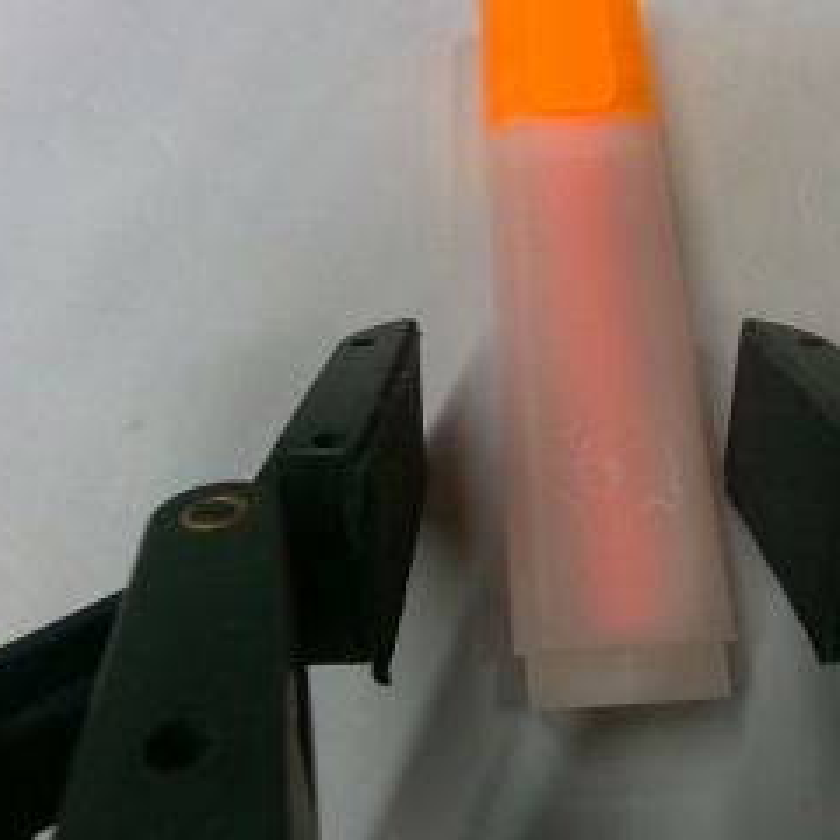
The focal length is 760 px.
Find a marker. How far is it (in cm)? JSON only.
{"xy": [624, 621], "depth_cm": 8.6}
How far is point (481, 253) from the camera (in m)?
0.119
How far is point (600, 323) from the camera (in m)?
0.098
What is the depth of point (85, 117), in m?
0.129
